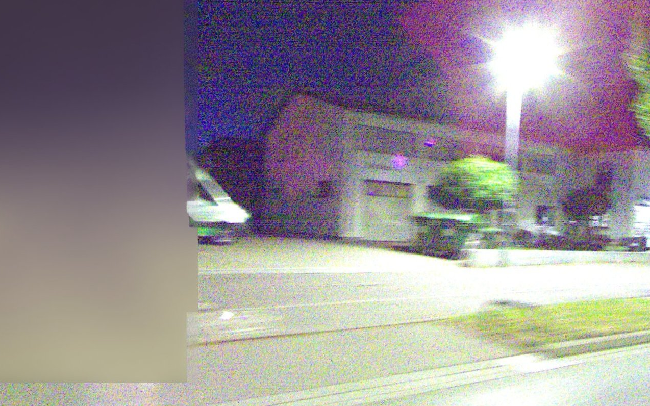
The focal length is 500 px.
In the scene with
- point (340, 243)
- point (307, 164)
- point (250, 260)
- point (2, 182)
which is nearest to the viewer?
point (2, 182)

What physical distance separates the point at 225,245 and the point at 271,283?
6372 mm

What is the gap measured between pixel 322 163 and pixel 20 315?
2004 centimetres

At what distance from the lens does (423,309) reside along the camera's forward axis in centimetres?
775

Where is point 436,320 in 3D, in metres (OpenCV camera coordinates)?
(1.61, 1.62, 7.17)

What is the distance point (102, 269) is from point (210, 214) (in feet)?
22.2

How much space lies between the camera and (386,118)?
25.0 m

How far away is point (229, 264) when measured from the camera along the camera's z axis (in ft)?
37.8

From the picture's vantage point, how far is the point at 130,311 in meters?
6.73

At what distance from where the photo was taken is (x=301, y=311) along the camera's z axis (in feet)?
23.5

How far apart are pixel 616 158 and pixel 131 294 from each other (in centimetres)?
2989

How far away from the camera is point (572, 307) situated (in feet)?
26.2

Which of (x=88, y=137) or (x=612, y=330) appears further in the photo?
(x=88, y=137)

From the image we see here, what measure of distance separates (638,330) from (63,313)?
7.76 metres

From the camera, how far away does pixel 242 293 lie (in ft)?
27.3

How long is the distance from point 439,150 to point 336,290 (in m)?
19.2

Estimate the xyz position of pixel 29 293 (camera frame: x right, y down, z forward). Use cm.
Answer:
(-443, 130, 752)

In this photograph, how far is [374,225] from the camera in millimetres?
25035

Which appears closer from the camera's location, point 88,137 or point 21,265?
point 21,265

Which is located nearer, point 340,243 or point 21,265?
point 21,265

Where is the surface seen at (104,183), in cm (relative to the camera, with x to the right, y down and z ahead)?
(-652, -54, 1495)

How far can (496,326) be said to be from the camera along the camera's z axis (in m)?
6.65

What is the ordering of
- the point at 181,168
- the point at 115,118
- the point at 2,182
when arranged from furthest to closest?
the point at 115,118 → the point at 181,168 → the point at 2,182
